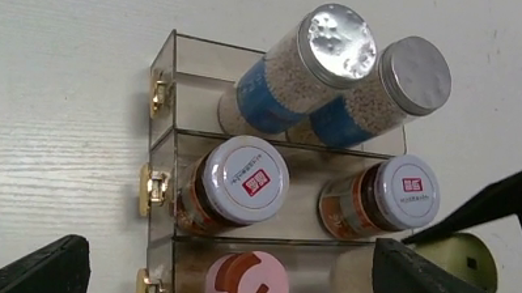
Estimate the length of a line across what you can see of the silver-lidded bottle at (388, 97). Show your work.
Actual size ≈ 11.4 cm
Opposite edges: (332, 146), (441, 53)
Size in the image = √((441 − 332)² + (146 − 53)²) = 143 px
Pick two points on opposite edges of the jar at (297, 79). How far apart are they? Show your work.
Actual size ≈ 5.7 cm
Opposite edges: (269, 49), (321, 105)
Size in the image = √((321 − 269)² + (105 − 49)²) = 76 px
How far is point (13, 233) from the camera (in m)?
0.37
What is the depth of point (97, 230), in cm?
39.9
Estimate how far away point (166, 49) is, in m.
0.40
